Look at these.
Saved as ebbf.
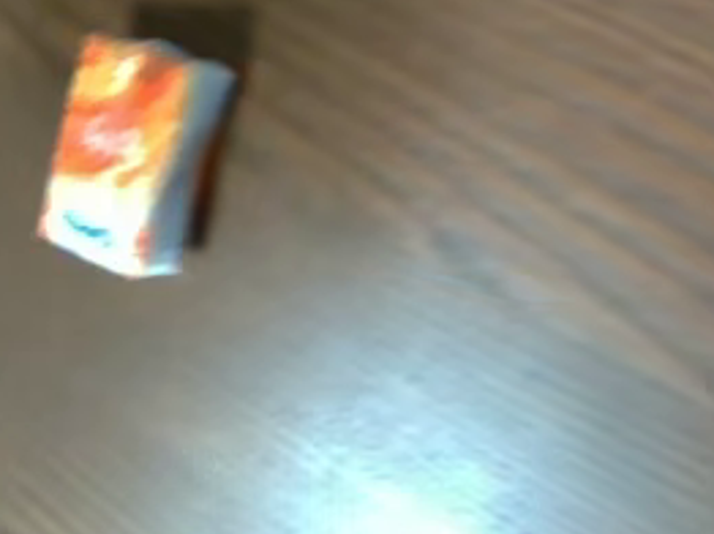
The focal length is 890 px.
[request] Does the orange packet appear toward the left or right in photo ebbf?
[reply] left
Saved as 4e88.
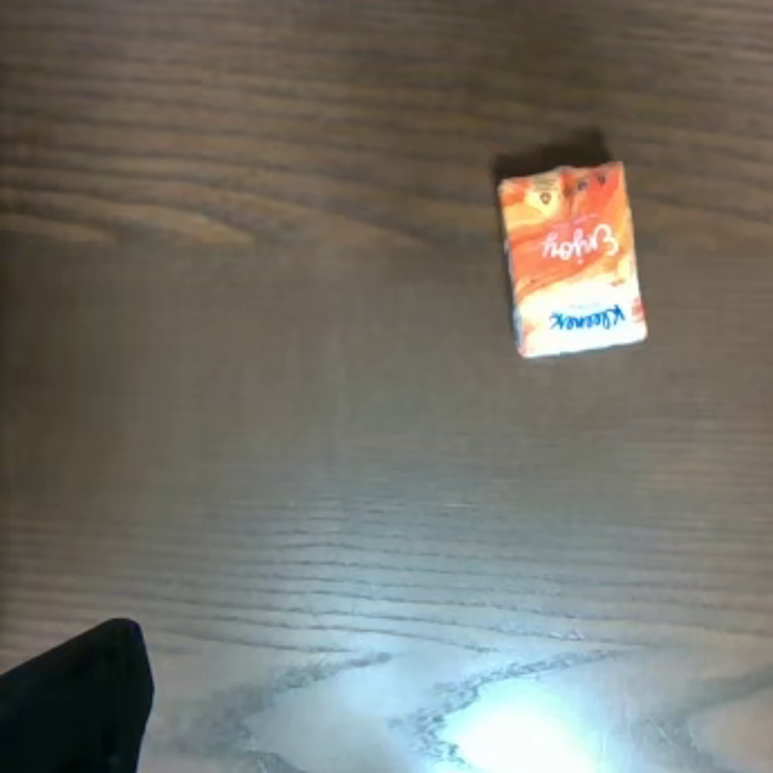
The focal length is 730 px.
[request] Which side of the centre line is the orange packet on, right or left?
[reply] right
